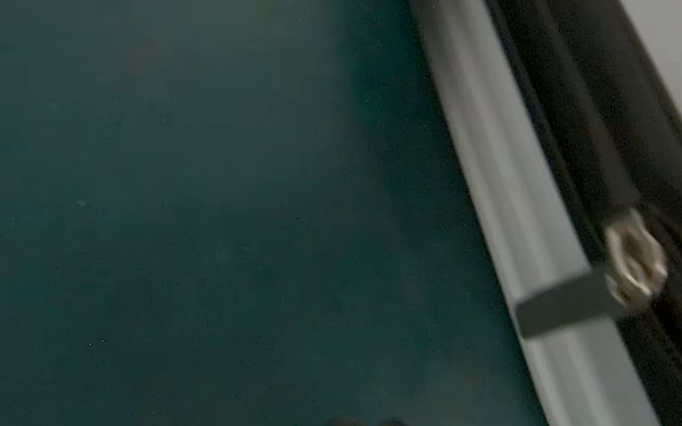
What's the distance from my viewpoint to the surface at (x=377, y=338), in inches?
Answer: 8.1
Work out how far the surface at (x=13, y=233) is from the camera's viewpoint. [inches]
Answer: 8.4
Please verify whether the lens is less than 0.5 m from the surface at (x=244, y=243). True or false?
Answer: true
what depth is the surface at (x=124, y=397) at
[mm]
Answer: 196
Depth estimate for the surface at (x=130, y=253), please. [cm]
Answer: 21.3
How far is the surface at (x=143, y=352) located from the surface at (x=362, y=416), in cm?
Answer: 8.1
